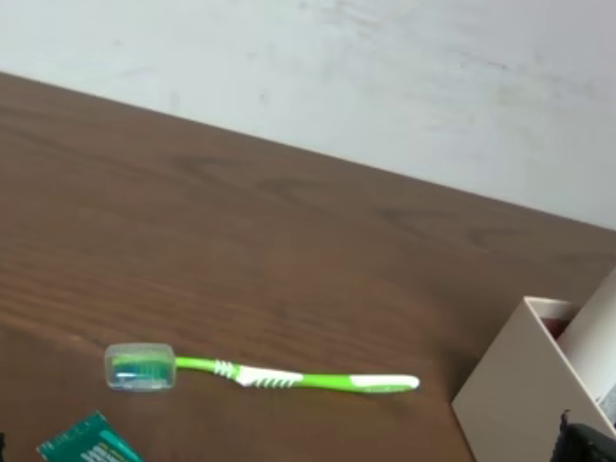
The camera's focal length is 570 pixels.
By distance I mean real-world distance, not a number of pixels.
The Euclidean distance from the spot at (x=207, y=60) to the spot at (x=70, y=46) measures 5.4 in.
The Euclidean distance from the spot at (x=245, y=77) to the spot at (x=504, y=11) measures 10.1 in.
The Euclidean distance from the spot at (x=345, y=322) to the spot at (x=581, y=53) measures 15.4 in.
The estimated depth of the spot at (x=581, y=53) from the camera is 23.1 in.
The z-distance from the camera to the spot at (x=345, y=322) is 15.8 in.
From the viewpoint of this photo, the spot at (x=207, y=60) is 22.5 in away.
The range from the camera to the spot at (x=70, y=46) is 21.9 in.
